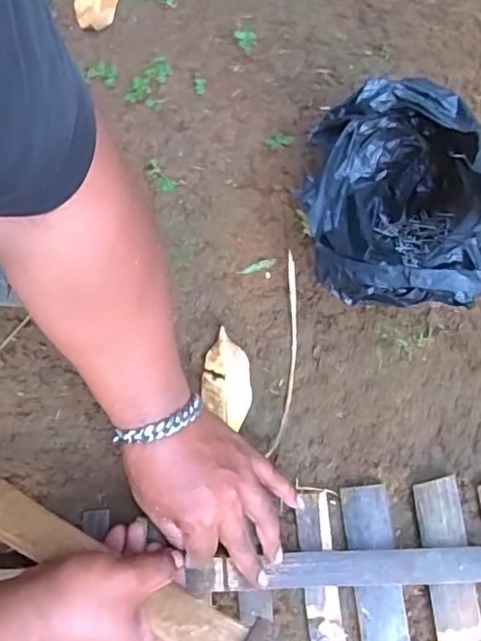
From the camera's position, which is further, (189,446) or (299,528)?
(299,528)

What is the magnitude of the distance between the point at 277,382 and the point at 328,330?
0.068 metres

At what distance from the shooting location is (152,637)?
16.61 inches

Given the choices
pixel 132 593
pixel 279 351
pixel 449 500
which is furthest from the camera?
pixel 279 351

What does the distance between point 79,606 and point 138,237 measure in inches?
9.98

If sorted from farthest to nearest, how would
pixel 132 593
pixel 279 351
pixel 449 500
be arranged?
1. pixel 279 351
2. pixel 449 500
3. pixel 132 593

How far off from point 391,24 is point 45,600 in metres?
0.645

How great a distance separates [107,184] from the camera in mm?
274

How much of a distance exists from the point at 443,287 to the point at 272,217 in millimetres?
231

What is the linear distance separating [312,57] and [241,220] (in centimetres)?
21.2

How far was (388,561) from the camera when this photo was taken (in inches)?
18.63

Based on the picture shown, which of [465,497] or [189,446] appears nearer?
[189,446]

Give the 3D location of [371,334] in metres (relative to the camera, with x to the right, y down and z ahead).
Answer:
(0.122, 0.013, 0.543)

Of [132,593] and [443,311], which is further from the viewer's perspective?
[443,311]

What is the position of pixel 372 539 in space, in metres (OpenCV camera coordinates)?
(0.109, 0.181, 0.489)

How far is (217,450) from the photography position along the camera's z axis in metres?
0.435

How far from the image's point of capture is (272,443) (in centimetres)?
51.8

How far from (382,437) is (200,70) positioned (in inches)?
17.07

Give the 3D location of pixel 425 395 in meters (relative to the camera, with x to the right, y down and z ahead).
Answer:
(0.167, 0.067, 0.532)

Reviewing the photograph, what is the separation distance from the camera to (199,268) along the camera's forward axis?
56.8 cm

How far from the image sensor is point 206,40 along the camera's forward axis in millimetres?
651

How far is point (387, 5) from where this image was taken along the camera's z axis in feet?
2.125

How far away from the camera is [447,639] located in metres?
0.465
